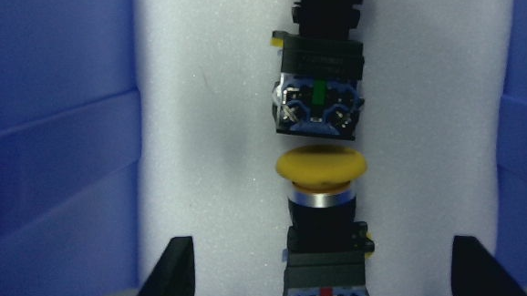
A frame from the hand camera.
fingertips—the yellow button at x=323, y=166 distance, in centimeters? approx 3.1 centimeters
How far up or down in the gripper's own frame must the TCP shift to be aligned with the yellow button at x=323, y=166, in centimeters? 2.5 centimeters up
